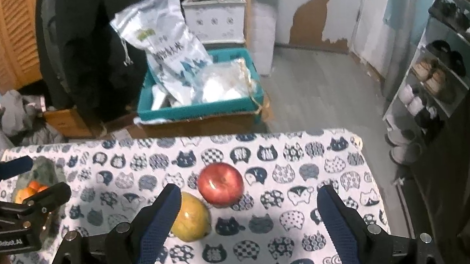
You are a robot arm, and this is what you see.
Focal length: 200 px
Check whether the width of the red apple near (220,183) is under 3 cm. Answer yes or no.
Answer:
No.
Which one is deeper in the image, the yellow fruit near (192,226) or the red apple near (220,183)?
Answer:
The red apple.
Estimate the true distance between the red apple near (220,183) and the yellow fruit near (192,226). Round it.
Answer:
3 in.
